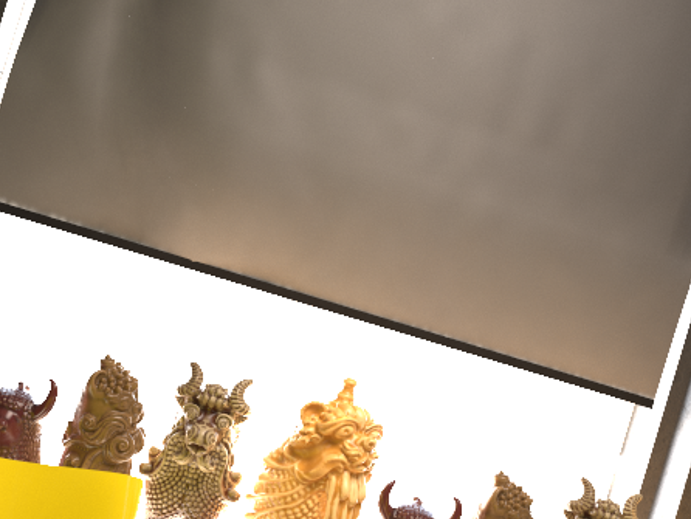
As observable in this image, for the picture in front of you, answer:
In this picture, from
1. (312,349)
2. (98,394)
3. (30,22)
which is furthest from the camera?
(312,349)

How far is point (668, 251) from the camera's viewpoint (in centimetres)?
426

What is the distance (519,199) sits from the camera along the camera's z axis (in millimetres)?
4216

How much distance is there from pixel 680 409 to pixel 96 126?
199 centimetres

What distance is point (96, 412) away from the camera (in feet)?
11.4

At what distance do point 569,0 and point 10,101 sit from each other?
1731 millimetres

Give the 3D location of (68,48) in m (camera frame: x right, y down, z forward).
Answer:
(-0.83, -0.63, 4.08)

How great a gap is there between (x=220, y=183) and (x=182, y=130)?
0.64ft

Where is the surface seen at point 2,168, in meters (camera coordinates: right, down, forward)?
(-1.02, -0.27, 4.08)

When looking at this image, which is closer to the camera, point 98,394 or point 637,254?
point 98,394

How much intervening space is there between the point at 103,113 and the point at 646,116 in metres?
1.67

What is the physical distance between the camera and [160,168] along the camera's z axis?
162 inches

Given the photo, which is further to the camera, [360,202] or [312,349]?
[312,349]

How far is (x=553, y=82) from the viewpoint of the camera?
4221 mm

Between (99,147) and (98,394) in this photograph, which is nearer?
(98,394)

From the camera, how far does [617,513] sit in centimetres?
361

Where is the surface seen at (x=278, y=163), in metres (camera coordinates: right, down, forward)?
(-0.20, -0.29, 4.13)

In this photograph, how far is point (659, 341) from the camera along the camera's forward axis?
4.27 m

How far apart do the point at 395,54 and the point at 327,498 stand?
4.67ft

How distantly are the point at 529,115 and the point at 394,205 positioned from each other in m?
0.50

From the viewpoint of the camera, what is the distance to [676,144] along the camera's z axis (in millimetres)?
4261

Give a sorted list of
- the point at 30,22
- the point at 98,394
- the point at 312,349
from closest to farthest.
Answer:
the point at 98,394
the point at 30,22
the point at 312,349

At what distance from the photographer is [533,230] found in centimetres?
422
